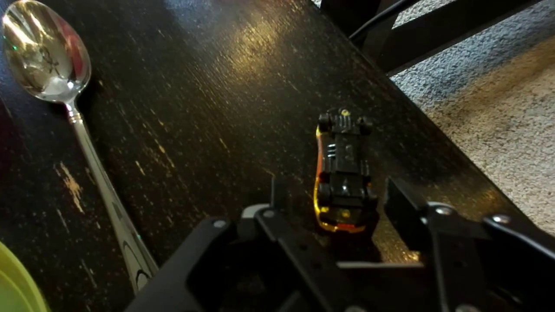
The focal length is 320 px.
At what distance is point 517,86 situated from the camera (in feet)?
2.43

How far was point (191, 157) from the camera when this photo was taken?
0.19m

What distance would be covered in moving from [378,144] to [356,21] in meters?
0.30

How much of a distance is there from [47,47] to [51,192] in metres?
0.08

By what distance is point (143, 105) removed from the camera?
0.655 ft

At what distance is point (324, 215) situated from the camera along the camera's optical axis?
0.16 metres

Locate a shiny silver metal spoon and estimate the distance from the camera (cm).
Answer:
(88, 144), 17.7 cm

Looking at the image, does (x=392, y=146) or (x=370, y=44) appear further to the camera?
(x=370, y=44)

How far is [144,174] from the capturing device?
18.2cm

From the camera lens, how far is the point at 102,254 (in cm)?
16.4

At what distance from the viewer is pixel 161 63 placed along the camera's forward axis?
0.698 feet

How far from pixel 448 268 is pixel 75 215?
177 millimetres

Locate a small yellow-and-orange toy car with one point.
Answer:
(344, 168)

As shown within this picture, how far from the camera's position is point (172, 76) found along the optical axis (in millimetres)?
209

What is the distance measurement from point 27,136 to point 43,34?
6.0cm

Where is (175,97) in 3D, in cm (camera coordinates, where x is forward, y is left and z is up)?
(20.3, 6.7, 3.9)

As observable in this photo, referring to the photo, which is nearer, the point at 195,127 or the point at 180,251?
the point at 180,251

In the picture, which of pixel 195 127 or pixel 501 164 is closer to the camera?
pixel 195 127

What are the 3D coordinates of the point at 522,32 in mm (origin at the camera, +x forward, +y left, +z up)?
(810, -617, 321)
